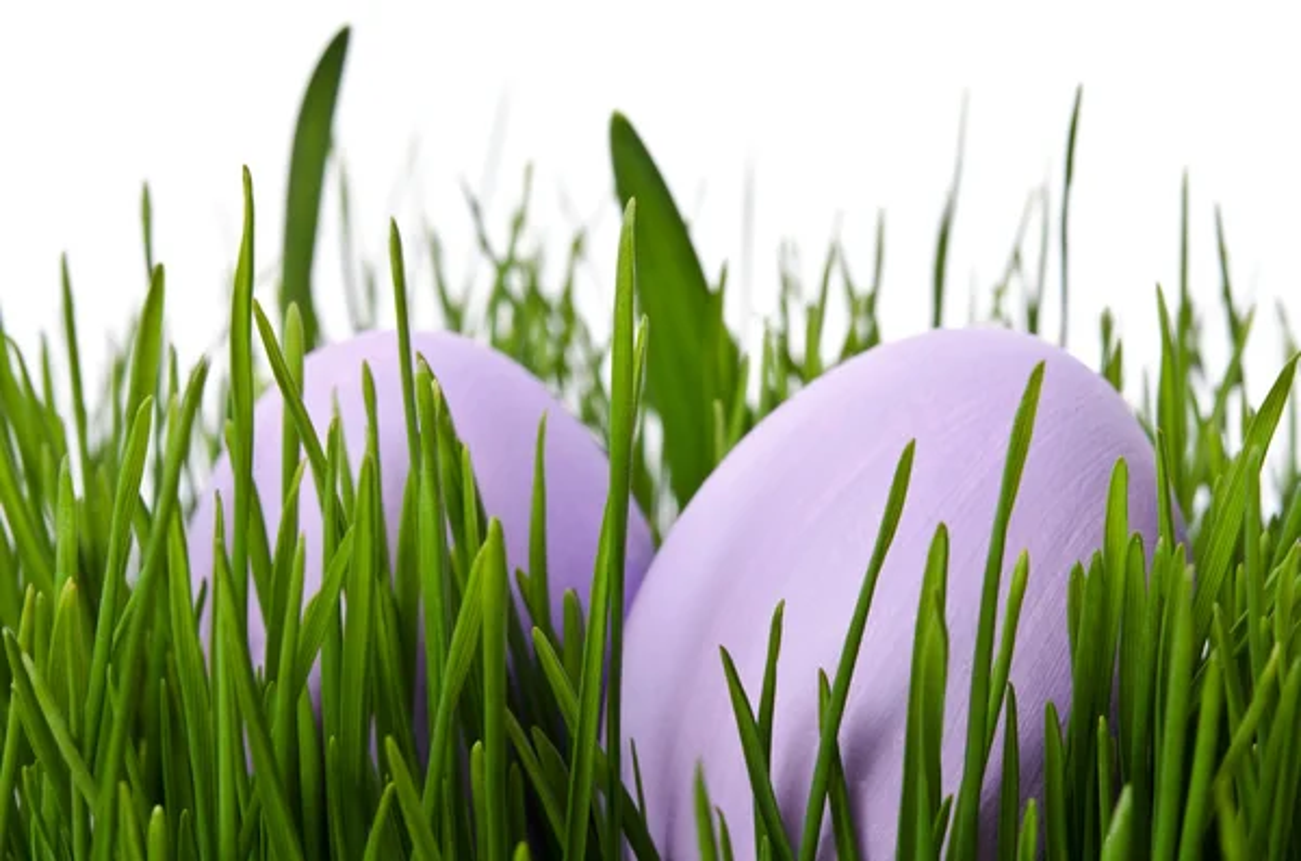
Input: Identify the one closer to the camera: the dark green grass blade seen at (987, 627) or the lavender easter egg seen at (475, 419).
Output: Between the dark green grass blade seen at (987, 627) and the lavender easter egg seen at (475, 419), the one closer to the camera is the dark green grass blade.
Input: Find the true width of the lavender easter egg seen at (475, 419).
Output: The span of the lavender easter egg seen at (475, 419) from edge to edge is 3.8 cm.
